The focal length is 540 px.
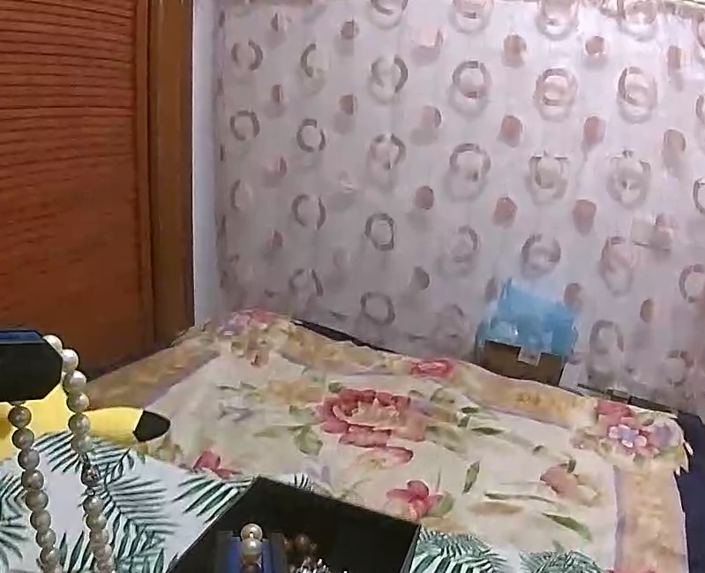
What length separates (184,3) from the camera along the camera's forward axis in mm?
2165

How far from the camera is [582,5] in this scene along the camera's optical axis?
1754mm

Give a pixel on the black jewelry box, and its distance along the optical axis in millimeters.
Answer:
(341, 529), 360 millimeters

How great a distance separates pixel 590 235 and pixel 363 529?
1.87m

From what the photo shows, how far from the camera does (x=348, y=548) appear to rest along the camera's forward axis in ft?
1.17

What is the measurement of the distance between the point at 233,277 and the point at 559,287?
4.750 feet

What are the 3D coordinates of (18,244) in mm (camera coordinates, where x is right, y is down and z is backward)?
(-701, -125, -1015)

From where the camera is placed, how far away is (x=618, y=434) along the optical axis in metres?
1.22

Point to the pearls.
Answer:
(101, 540)

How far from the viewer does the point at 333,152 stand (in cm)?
221.3

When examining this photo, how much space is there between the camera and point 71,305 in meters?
1.18

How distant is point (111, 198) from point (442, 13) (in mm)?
1460

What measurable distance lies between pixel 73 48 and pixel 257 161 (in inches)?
50.19

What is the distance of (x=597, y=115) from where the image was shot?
1839 millimetres

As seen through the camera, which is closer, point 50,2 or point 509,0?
point 50,2

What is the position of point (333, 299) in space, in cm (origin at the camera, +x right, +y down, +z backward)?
(-8.0, 5.7, -235.6)

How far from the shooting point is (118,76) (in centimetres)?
123.7

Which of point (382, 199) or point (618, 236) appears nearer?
point (618, 236)

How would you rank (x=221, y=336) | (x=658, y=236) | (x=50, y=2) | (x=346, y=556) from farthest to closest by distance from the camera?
(x=658, y=236)
(x=221, y=336)
(x=50, y=2)
(x=346, y=556)
